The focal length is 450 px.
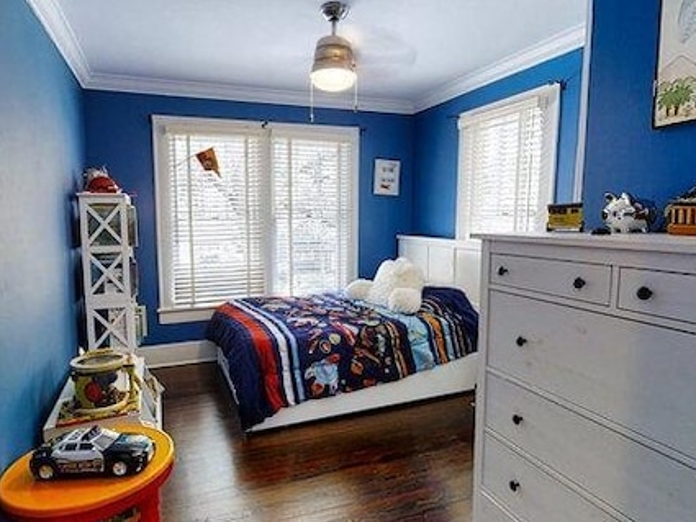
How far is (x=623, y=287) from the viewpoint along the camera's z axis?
3.89 feet

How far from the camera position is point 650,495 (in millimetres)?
1141

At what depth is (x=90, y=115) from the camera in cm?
379

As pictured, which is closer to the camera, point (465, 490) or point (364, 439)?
point (465, 490)

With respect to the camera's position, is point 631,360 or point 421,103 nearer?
point 631,360

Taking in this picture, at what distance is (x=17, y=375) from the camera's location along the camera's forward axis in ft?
5.89

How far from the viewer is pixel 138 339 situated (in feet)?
11.0

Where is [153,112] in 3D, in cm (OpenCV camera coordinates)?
(-176, -134, 397)

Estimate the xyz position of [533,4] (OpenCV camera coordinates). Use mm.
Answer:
(1036, -1452, 2605)

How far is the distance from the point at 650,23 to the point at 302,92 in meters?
3.20

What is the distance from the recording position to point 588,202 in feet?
6.11

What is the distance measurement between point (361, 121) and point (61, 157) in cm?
287

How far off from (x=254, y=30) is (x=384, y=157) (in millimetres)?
2253

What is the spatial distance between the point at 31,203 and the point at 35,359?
745 millimetres

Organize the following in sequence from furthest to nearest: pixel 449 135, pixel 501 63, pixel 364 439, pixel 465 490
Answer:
pixel 449 135, pixel 501 63, pixel 364 439, pixel 465 490

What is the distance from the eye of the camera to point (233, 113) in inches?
166

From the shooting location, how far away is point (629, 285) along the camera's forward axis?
3.84 feet

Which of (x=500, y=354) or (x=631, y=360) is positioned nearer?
(x=631, y=360)

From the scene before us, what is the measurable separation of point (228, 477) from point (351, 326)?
1.22 meters

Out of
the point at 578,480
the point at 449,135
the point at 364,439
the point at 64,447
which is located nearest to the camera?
the point at 578,480

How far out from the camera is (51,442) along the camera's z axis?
1717mm

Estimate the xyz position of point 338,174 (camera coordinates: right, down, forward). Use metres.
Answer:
(-0.12, -0.90, 4.69)

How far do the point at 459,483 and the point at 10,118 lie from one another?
2.71 metres
